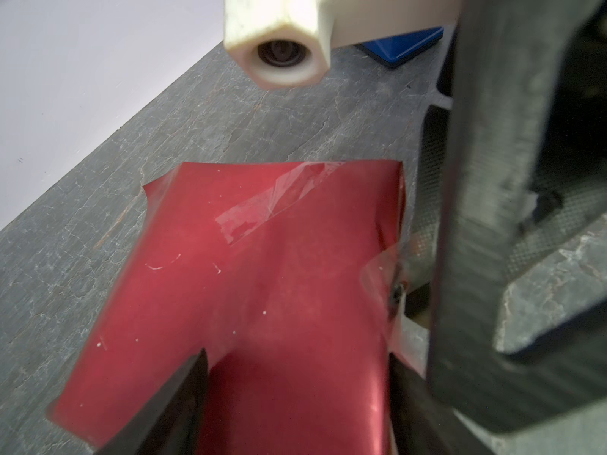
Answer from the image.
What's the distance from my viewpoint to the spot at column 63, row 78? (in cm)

Looks like 34.3 cm.

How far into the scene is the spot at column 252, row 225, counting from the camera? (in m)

The depth is 0.123 m.

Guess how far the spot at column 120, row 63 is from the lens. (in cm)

Approximately 37.3 cm.

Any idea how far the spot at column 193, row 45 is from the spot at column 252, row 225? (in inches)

About 17.5 in apart.

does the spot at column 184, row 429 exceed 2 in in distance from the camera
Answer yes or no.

yes

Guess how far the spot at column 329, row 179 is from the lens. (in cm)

The camera is 12.1 cm from the spot at column 329, row 179.

